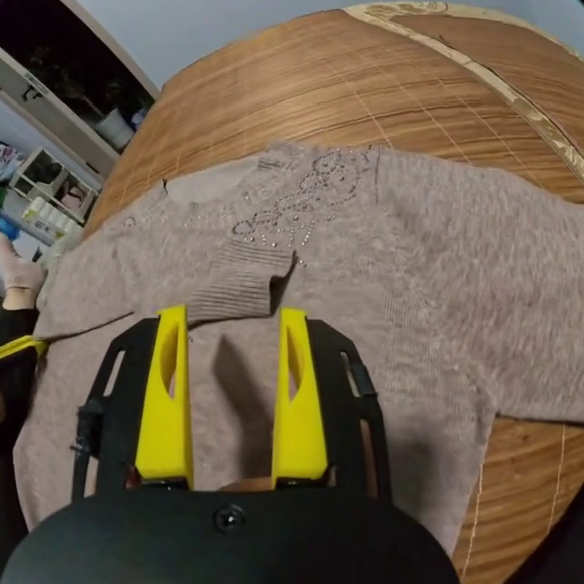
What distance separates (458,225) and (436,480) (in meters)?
0.165

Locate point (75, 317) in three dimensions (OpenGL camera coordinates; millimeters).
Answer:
(-280, -28, -263)

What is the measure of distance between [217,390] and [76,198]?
7.628 ft

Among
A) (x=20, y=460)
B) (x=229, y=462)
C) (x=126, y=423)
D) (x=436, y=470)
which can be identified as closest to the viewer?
(x=126, y=423)

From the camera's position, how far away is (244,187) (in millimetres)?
271

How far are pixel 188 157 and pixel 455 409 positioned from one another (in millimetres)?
443

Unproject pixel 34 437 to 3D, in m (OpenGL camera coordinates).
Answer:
(-0.340, -0.195, -0.199)

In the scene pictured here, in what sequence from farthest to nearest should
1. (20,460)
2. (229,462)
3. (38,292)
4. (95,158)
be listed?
(95,158), (38,292), (20,460), (229,462)

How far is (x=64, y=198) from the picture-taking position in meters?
1.466

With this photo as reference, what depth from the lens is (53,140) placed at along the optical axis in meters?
1.241

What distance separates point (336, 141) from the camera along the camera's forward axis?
0.269 metres

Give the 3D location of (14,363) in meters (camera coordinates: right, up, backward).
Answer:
(-0.393, -0.095, -0.222)

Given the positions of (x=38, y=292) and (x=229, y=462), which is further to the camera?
(x=38, y=292)

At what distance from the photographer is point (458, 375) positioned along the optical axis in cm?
13.5

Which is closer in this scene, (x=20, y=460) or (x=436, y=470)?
(x=436, y=470)

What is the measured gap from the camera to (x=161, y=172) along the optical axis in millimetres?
369

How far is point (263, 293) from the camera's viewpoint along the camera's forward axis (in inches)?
7.77

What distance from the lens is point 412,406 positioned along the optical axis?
13.8 cm

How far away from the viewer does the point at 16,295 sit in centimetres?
35.5

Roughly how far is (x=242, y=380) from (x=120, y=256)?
24.1cm

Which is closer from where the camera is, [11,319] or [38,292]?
[11,319]

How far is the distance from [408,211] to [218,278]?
16.3 centimetres

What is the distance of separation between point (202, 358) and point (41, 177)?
2.322m
